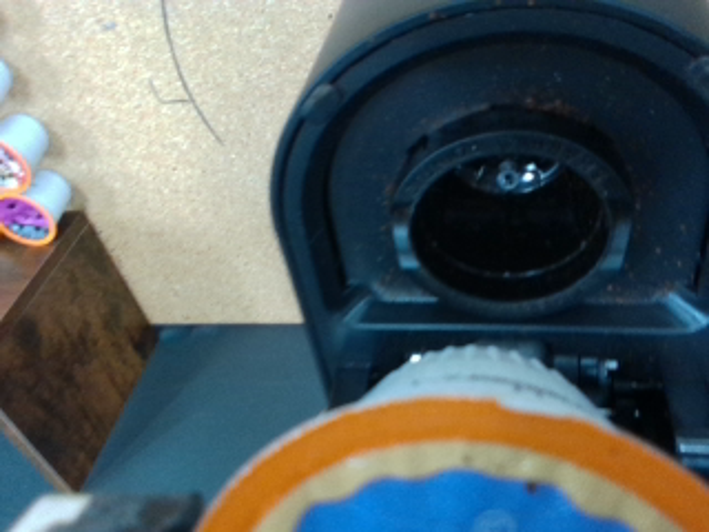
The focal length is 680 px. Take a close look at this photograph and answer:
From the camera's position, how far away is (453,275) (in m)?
0.186

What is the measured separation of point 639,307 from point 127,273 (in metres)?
0.522

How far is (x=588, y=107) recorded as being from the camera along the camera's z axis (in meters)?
0.150

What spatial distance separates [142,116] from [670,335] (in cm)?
41.9

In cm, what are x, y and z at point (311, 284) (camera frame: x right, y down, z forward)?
(-1.5, 0.6, 18.9)

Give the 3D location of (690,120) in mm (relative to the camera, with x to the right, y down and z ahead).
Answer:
(70, -31, 147)

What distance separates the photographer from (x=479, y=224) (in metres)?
0.206

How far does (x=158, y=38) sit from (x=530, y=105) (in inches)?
14.43

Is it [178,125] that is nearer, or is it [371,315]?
[371,315]

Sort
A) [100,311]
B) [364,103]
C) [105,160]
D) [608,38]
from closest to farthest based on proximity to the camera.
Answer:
1. [608,38]
2. [364,103]
3. [105,160]
4. [100,311]

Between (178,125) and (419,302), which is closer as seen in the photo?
(419,302)

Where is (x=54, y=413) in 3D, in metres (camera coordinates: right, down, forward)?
(-0.243, 0.116, 0.532)

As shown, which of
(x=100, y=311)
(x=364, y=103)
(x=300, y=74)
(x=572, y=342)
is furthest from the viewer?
(x=100, y=311)

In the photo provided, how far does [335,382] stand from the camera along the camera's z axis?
208 mm

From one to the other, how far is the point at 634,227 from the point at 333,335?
89 millimetres

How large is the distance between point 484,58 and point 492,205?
71mm

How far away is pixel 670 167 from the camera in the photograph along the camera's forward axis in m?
0.157

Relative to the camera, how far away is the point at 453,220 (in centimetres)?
20.6

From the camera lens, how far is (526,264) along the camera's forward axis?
19.0 cm

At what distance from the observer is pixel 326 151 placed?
16.5 centimetres

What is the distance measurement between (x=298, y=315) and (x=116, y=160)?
0.205m

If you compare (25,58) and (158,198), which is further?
(158,198)

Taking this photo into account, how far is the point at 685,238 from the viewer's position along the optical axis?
16.9 centimetres
